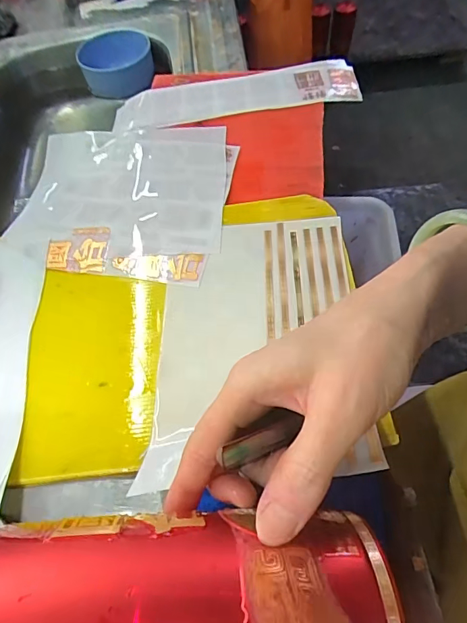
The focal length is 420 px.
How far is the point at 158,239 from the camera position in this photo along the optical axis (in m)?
0.401

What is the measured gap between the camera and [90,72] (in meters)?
0.624

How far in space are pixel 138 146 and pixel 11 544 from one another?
0.427 metres

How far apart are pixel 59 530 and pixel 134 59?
0.675 metres

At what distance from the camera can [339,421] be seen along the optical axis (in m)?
0.164

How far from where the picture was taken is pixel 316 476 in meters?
0.165

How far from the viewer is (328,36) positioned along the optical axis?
5.643 ft

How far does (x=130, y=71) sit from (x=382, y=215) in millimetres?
684

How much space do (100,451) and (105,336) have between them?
0.317 feet

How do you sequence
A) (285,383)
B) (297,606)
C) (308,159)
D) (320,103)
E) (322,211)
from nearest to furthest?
(297,606)
(285,383)
(322,211)
(308,159)
(320,103)

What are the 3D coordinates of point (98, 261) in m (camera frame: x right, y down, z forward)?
(-0.127, -0.047, 0.400)

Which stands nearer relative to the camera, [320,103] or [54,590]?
[54,590]

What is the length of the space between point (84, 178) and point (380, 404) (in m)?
0.424

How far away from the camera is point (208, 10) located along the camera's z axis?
0.686 m

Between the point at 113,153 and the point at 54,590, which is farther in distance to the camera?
the point at 113,153

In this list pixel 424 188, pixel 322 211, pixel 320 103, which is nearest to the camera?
pixel 322 211

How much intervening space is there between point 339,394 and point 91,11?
81.6 centimetres

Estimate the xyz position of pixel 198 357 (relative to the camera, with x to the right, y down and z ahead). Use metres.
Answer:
(-0.028, 0.037, 0.338)

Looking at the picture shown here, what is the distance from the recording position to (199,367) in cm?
33.3

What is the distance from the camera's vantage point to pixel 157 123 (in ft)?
1.664

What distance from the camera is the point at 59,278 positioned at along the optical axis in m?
0.398

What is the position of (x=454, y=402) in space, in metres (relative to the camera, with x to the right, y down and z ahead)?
(0.210, 0.086, 0.401)
